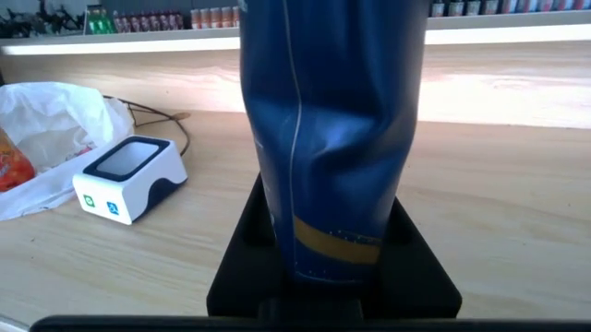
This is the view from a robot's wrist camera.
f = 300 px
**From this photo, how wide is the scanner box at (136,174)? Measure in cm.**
14.3cm

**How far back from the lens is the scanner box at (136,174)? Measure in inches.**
14.8in

